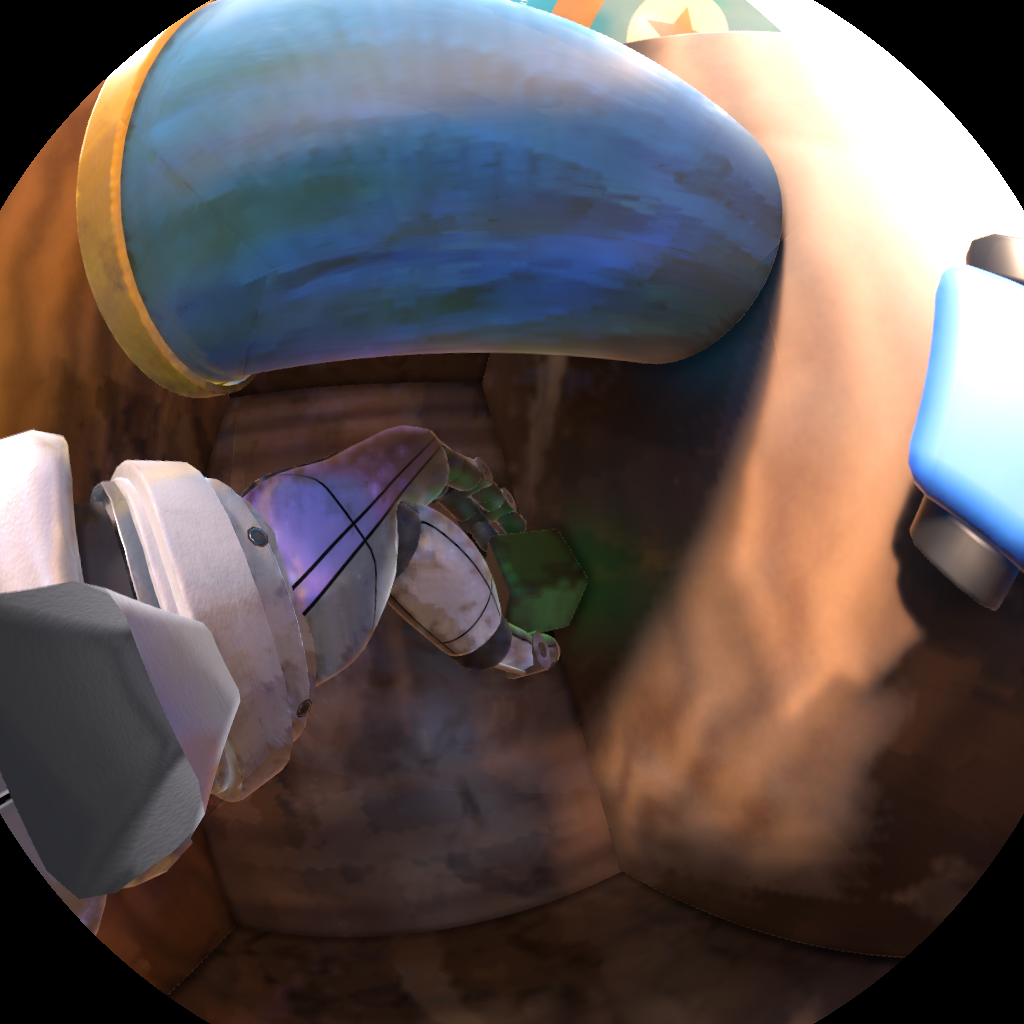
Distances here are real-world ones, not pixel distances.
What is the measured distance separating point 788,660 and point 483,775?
0.159 m

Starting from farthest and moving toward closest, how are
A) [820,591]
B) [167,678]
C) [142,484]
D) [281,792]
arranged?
[281,792] > [820,591] > [142,484] > [167,678]

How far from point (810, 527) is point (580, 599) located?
12.4cm

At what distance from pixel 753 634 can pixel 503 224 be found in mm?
111

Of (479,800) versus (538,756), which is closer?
(479,800)

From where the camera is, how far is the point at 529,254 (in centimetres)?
5.1

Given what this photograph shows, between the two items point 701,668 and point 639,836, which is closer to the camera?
point 701,668

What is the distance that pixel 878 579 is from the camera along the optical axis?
46 millimetres

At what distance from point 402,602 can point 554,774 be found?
0.152m

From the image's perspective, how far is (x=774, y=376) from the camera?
6.9 centimetres

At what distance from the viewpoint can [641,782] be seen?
12.4 cm

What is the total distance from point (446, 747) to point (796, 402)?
20.5 cm

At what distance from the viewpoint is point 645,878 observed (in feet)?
0.356

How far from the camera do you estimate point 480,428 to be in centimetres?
28.2

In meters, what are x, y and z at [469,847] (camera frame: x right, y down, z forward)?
(-0.022, 0.176, 0.129)

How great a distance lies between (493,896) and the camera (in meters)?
0.113

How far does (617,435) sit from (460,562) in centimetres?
8.3

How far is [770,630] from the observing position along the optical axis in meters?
0.075

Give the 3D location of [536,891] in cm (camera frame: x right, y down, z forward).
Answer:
(1.4, 21.1, 11.8)

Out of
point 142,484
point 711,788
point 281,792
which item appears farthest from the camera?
point 281,792

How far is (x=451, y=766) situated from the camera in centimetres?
15.3

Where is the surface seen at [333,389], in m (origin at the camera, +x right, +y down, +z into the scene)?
(-0.152, -0.105, 0.268)

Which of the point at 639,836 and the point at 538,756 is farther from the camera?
the point at 538,756
